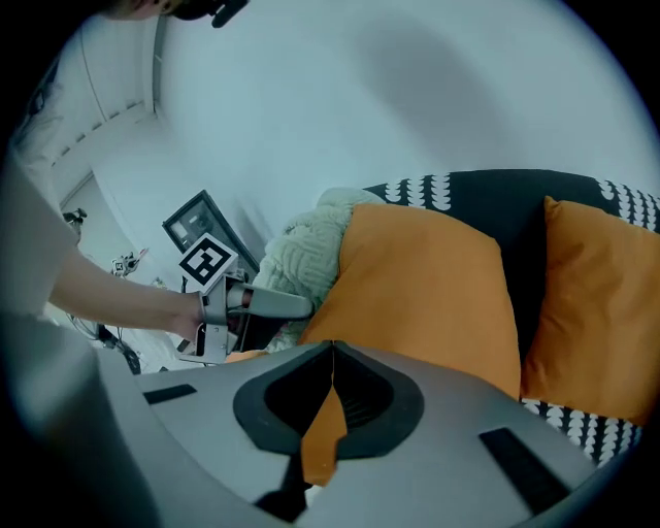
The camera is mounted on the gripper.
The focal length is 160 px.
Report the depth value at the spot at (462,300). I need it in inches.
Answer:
6.5 inches.
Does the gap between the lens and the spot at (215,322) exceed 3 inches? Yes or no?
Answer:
Yes.
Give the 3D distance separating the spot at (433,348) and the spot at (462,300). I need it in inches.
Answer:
2.8 inches.
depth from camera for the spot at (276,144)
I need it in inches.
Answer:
23.2 inches.
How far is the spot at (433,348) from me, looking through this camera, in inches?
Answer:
5.9 inches.
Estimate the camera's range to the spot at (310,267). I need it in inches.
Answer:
12.0 inches.
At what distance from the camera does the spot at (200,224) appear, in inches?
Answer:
33.2 inches.
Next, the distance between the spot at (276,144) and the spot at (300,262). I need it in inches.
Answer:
25.3 inches.
